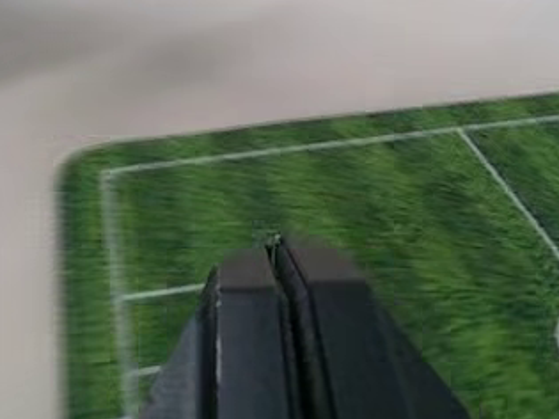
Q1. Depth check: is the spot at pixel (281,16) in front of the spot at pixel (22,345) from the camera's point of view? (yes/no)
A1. no

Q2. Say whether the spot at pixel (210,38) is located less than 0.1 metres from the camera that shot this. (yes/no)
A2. no

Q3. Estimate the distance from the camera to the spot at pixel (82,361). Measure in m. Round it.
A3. 0.14 metres

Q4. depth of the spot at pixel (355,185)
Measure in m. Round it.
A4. 0.19 metres

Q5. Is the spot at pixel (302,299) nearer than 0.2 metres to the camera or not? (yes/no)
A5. yes

